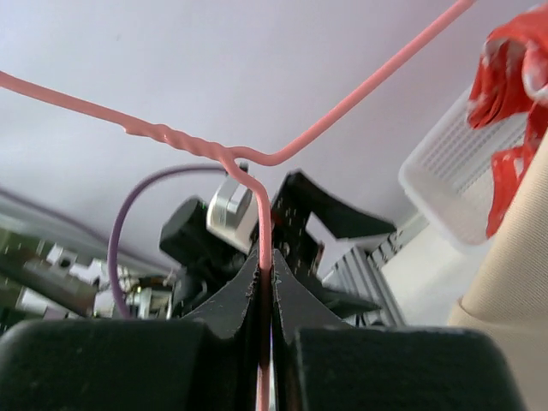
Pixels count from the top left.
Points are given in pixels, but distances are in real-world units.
Straight-line distance, the spot at (296, 298) to the spot at (91, 126)?
Answer: It comes to 63.2 centimeters.
Straight-line distance, the spot at (130, 222) to the spot at (277, 262)?
Answer: It comes to 68.1 centimeters.
Straight-line distance, the spot at (113, 68) to the spot at (484, 193)?
Answer: It comes to 67.4 centimeters.
Judge whether the spot at (296, 298) lies more than 14 centimeters away from the camera.
Answer: no
the spot at (91, 126) further than 100 centimeters from cam
Answer: no
distance camera the spot at (130, 222)
Answer: 73.0 centimeters from the camera.
Give me the range from the camera to the spot at (484, 193).
Answer: 59.5 centimeters from the camera.
